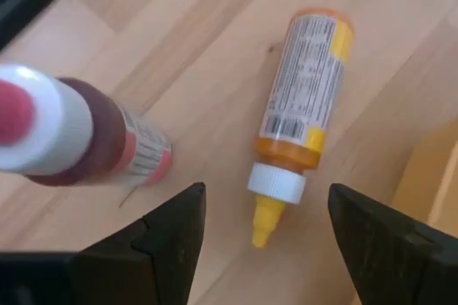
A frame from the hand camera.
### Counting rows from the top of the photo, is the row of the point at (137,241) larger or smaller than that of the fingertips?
Larger.

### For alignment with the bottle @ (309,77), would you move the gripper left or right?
Right.

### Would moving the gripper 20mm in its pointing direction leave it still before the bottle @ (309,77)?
Yes.

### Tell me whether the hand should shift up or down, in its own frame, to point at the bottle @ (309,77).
Up.

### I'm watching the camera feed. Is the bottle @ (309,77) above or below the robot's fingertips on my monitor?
Above.

